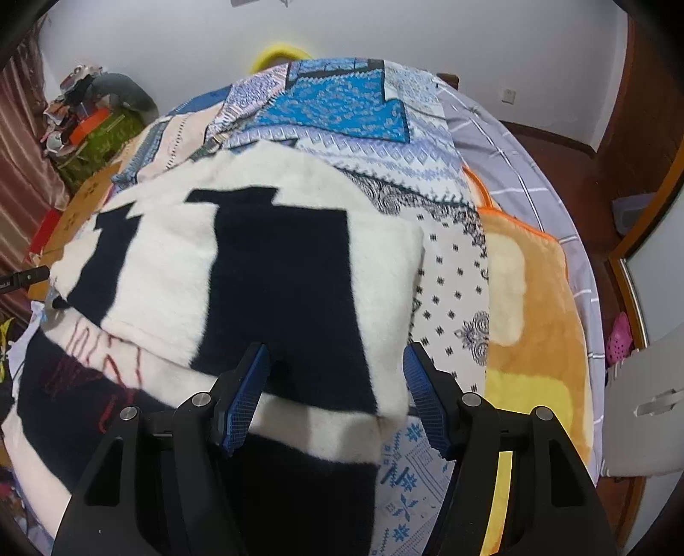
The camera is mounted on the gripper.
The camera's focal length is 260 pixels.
Comparing how far the point at <467, 207> and the orange plush blanket at pixel <530, 308> are from the camera, the nearer is the orange plush blanket at pixel <530, 308>.
Comparing how far the point at <223, 125> and the sweater at pixel <265, 274> are from the camera, the nearer is the sweater at pixel <265, 274>.
Comparing how far the point at <376, 442> and the point at <398, 130> are from the camera, the nearer is the point at <376, 442>.
Comparing how far the point at <419, 467> and the point at <416, 255> are from the camera, the nearer is the point at <419, 467>.
Measured from the camera, the point at <308, 189> is 216 mm away.
distance from the sweater at pixel <265, 274> to the orange plush blanket at pixel <530, 308> is roughly 241 mm
The distance separating the point at <416, 255> and the point at <419, 467> is roughly 155 mm.
The distance of the point at <308, 189> from the point at <223, 125> is about 412 mm.
